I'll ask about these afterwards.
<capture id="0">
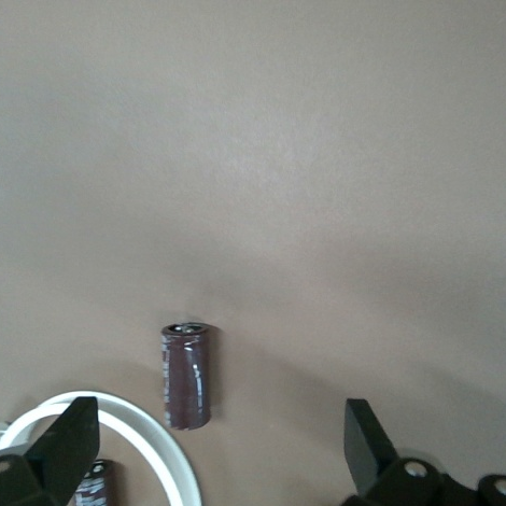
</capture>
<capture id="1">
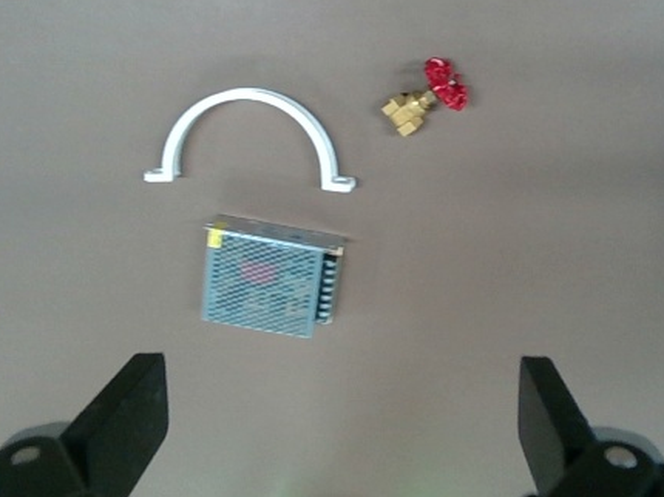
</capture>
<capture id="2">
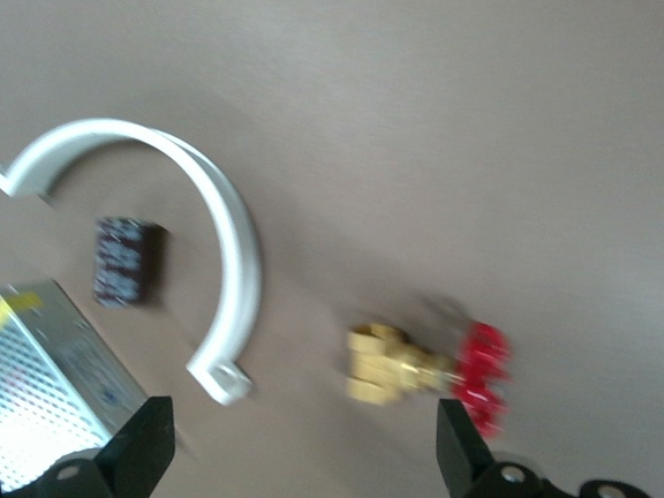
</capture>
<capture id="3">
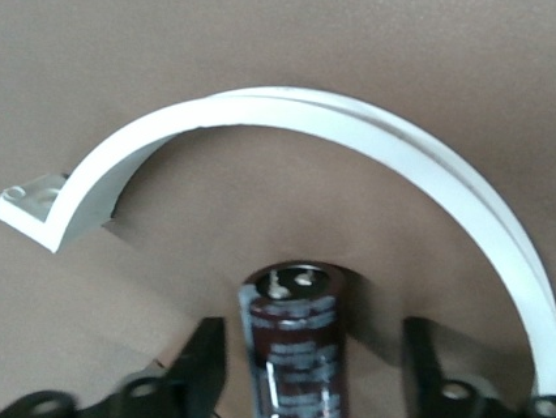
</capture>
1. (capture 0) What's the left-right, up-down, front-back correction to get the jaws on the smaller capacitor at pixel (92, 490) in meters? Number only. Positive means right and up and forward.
[-0.097, -0.105, 0.112]
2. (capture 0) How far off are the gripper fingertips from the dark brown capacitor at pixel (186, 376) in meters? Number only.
0.096
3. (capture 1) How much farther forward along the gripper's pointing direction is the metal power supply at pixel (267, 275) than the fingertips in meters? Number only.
0.411
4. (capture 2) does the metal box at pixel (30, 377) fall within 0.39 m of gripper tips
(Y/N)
Y
